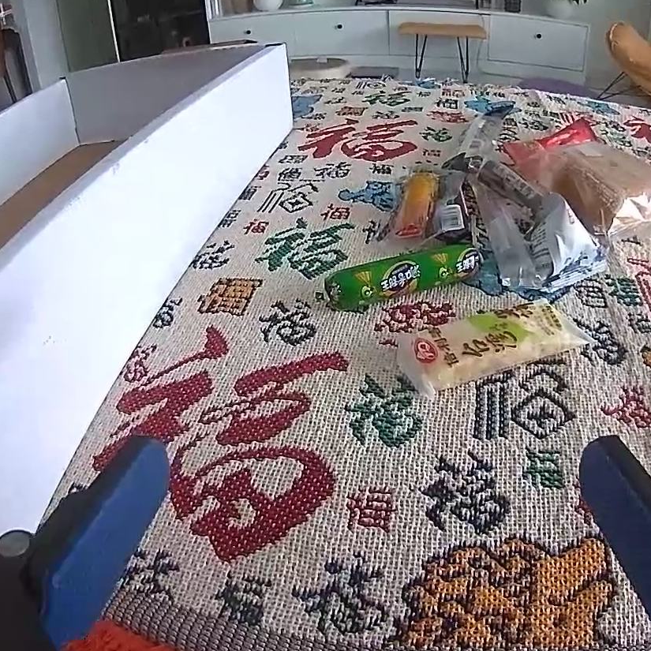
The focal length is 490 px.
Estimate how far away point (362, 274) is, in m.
0.267
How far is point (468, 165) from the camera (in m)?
0.389
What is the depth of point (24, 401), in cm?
16.4
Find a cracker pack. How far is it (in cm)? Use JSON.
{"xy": [491, 345], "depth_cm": 23.0}
